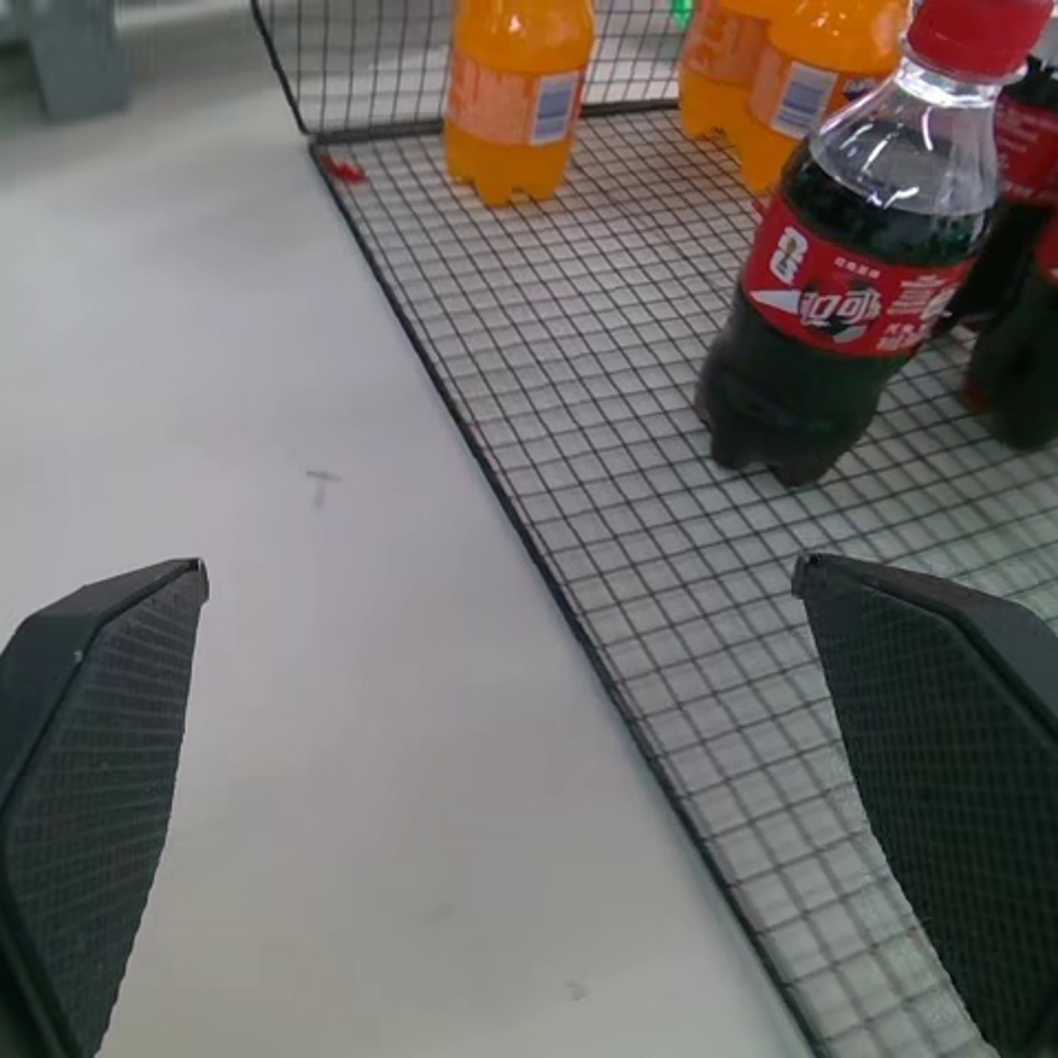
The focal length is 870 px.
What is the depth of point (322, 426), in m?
0.317
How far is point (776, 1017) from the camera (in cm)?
20.5
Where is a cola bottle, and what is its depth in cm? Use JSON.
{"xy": [838, 287], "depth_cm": 25.9}
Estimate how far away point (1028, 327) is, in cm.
31.6
